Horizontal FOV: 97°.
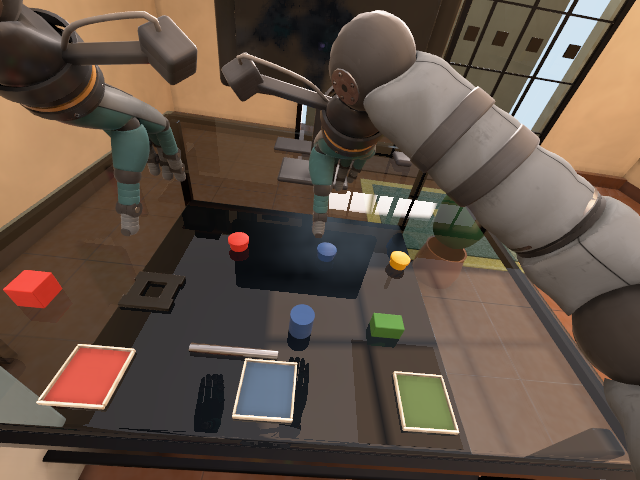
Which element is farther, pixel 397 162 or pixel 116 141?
pixel 397 162

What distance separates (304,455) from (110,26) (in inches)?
108.03

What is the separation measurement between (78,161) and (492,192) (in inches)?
93.51

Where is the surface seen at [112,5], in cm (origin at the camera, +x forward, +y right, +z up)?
(195.1, -142.1, 160.6)

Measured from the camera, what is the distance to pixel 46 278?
0.544 m

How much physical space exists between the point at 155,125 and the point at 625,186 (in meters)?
4.830

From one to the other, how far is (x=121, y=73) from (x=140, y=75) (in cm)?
25.8

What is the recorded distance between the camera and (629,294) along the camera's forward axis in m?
0.165

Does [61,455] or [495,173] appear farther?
[61,455]

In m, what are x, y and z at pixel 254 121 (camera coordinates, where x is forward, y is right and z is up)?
(3.046, -0.700, 1.267)

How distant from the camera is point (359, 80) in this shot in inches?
7.57

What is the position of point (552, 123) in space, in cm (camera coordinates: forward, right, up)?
(288.1, 235.2, 117.8)

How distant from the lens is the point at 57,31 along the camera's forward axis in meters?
0.200

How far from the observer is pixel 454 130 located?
0.177 meters

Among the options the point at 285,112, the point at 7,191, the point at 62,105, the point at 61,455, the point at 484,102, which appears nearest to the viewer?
the point at 484,102

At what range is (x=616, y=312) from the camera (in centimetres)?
16.7

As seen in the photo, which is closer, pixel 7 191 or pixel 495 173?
pixel 495 173

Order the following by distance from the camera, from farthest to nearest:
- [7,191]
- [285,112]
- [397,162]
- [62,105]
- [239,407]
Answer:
[285,112], [7,191], [397,162], [239,407], [62,105]

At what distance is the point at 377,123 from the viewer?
20.5 cm

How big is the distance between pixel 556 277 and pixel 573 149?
413.8 centimetres

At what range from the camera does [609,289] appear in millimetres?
172

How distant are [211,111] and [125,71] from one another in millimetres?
896

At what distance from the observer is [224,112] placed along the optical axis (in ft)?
9.817
